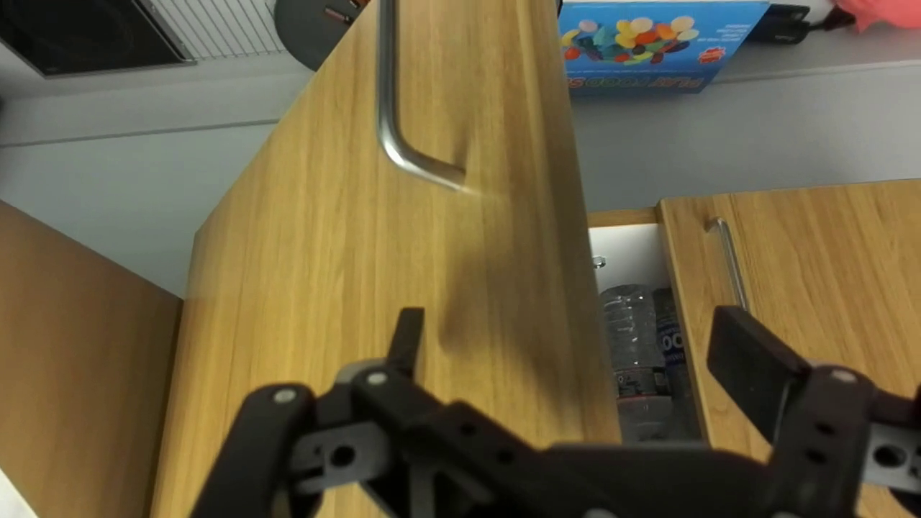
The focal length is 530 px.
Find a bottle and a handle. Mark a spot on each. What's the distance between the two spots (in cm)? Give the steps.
Bottle: at (644, 396), depth ≈ 63.1 cm
Handle: at (717, 224), depth ≈ 46.0 cm
Gap across the image ≈ 19.5 cm
Depth gap = 63.1 − 46.0 = 17.1 cm
Distance = √(gap across the image² + depth gap²) = √(19.5² + 17.1²) = 25.9 cm
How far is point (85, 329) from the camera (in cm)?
38.4
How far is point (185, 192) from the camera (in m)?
0.96
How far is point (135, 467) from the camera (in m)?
0.42
